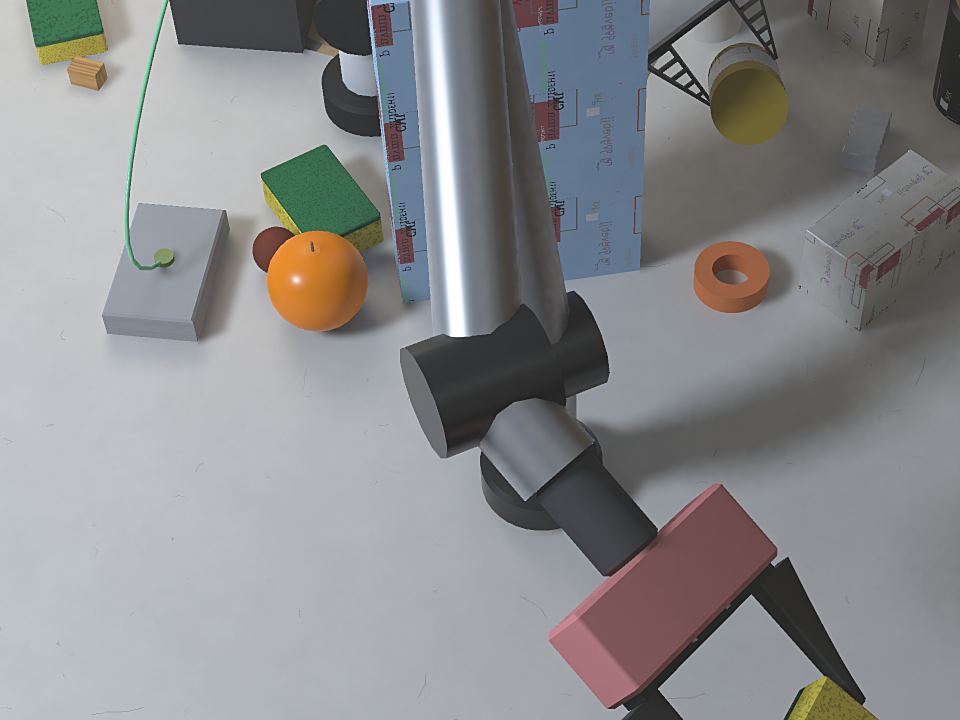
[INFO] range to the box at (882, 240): 159 centimetres
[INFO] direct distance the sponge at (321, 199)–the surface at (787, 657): 55 centimetres
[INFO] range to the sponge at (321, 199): 169 centimetres
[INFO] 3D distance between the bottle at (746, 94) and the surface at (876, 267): 17 centimetres
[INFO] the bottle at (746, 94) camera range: 157 centimetres
